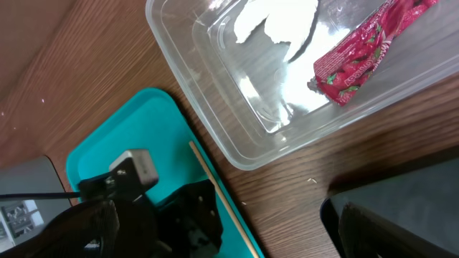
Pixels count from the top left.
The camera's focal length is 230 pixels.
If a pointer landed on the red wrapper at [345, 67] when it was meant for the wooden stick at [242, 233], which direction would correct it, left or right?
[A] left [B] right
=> A
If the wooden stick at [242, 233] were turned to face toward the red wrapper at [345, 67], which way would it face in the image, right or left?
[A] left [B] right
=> B
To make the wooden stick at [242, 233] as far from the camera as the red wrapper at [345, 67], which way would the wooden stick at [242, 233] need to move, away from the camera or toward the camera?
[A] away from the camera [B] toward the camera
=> B
